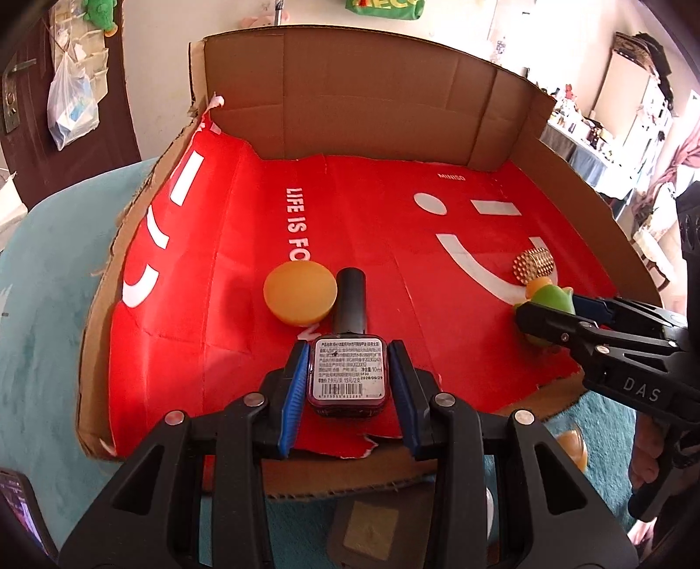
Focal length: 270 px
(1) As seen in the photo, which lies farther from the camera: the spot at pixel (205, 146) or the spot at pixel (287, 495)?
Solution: That's the spot at pixel (205, 146).
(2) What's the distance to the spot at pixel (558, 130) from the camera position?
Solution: Somewhere near 79.2 centimetres.
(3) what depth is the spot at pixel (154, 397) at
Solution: I'd say 8.4 centimetres.
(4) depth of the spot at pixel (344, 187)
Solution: Roughly 22.3 centimetres.
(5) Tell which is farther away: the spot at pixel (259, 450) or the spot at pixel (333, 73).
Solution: The spot at pixel (333, 73) is the farther one.
